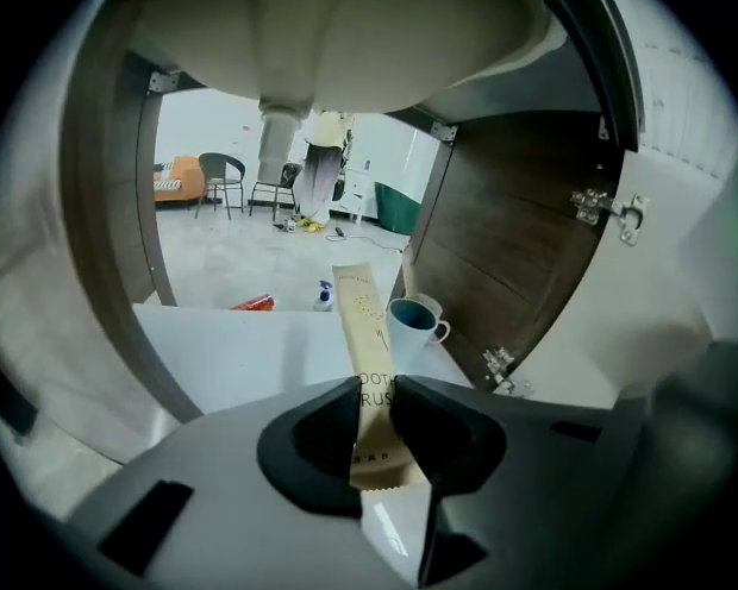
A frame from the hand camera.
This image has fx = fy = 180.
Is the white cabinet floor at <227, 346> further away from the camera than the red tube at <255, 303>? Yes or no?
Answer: no
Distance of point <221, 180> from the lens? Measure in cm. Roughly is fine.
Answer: Relative to the camera, point <221, 180> sits at a depth of 132 centimeters.
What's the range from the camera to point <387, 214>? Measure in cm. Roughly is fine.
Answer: The camera is separated from point <387, 214> by 265 centimeters.
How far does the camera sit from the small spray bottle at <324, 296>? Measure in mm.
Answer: The small spray bottle at <324, 296> has a depth from the camera of 539 millimeters.
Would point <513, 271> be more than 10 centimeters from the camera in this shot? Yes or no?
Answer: yes
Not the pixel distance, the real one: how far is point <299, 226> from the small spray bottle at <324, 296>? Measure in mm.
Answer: The real-world distance between point <299, 226> and the small spray bottle at <324, 296> is approximately 1545 millimeters.
